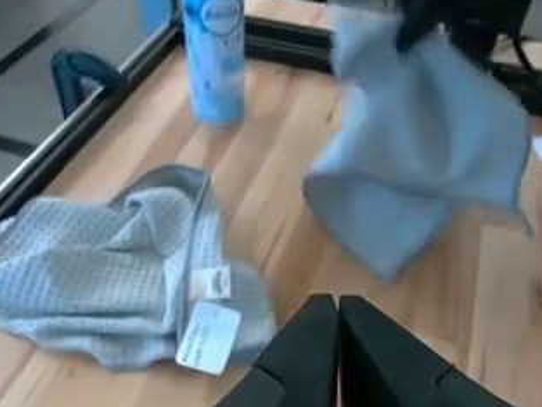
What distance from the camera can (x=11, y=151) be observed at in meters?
1.963

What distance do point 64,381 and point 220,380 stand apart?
11.2 cm

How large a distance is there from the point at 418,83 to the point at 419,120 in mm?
26

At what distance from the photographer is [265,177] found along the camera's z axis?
56.9 centimetres

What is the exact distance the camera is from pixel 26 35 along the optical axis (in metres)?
2.562

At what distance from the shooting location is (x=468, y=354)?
0.423 metres

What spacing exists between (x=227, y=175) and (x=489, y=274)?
10.46 inches

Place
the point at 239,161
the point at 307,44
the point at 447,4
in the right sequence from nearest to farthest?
the point at 447,4 < the point at 239,161 < the point at 307,44

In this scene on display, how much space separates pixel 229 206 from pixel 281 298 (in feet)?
0.385

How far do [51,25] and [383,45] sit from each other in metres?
2.595

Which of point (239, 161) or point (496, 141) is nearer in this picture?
point (496, 141)

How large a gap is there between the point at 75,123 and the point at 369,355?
0.582 metres

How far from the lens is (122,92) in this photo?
65.4 centimetres

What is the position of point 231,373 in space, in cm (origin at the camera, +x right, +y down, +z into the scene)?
(-2.9, 12.5, 41.1)

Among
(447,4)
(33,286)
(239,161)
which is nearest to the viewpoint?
(447,4)

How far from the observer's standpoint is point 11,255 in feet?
1.488

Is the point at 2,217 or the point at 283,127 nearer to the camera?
the point at 2,217

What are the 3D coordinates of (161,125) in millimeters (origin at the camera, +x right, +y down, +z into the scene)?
(-120, -86, 629)

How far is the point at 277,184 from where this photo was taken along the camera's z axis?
0.561m

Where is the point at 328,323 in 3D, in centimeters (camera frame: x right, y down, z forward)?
(0.9, 1.9, 8.8)

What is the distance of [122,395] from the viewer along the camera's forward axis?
39.7 cm

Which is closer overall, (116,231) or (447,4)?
(447,4)

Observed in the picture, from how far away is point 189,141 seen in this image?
0.609m
